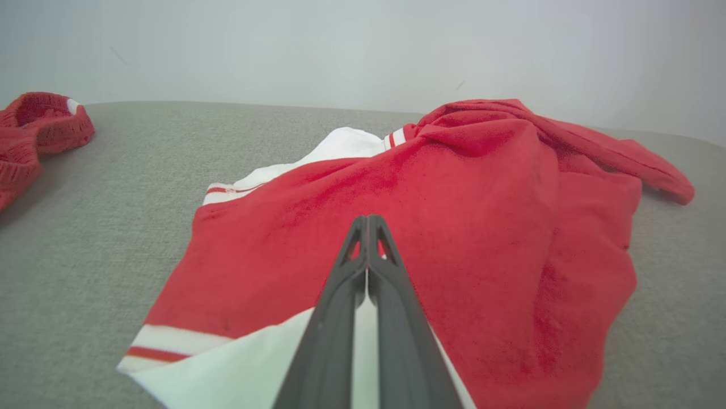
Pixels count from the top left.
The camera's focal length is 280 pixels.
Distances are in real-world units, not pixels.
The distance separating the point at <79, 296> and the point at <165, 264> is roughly forty-four millimetres.
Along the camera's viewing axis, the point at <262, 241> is one hundred fifty millimetres out.
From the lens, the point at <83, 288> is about one hundred thirty-nine millimetres away.
